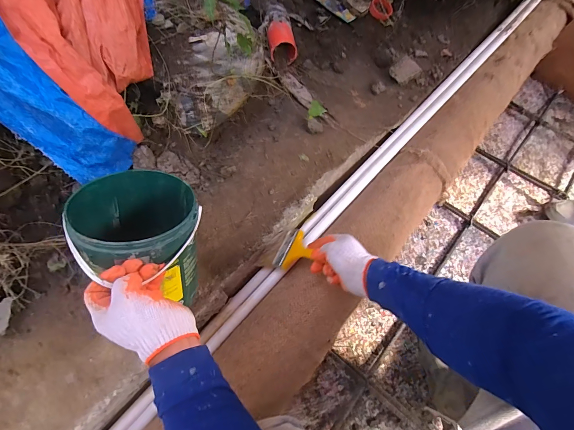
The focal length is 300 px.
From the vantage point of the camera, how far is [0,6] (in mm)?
495

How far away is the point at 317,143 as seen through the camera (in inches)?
31.33

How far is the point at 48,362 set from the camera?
1.811 feet

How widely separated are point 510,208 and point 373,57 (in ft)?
2.133

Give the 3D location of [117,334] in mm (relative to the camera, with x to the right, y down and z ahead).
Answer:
(-194, 137, 346)

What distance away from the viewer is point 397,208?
2.387ft

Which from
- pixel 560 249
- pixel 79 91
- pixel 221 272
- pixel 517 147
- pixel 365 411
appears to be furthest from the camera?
pixel 517 147

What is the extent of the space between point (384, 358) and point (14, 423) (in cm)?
74.7

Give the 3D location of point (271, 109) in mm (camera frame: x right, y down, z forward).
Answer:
(-43, -286, 823)

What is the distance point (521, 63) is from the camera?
95.8 cm

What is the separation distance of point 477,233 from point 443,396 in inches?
19.56

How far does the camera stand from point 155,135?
0.714m

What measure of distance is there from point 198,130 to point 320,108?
294mm

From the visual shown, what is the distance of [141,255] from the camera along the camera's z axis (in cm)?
39.9

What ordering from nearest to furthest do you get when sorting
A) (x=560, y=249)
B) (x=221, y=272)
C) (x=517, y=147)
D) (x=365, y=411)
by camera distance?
(x=560, y=249), (x=221, y=272), (x=365, y=411), (x=517, y=147)

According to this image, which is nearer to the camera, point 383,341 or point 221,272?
point 221,272

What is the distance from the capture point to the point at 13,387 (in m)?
0.519

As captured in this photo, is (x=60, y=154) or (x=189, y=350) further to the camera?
(x=60, y=154)

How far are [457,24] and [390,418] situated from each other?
1.216 meters

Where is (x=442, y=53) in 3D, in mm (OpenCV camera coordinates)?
(494, -515, 964)

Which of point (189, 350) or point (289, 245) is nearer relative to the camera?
point (189, 350)

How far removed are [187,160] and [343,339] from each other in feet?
1.940

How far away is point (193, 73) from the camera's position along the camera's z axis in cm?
64.6
